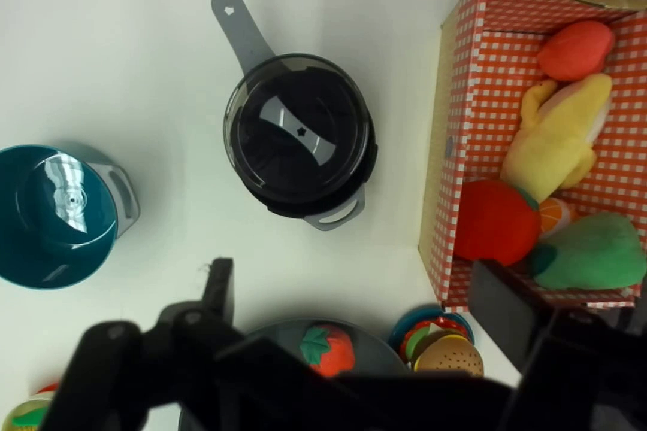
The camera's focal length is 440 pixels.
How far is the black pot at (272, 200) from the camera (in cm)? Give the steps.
Actual span ≈ 11.0 cm
Edges: (223, 119), (367, 107)
Span in the image = √((367 - 223)² + (119 - 107)²) = 144 px
Depth = focal length × actual span / span in the image = 440 × 11.0 / 144 = 33.6 cm
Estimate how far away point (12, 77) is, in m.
0.39
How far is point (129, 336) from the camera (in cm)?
10.7
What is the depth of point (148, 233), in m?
0.43
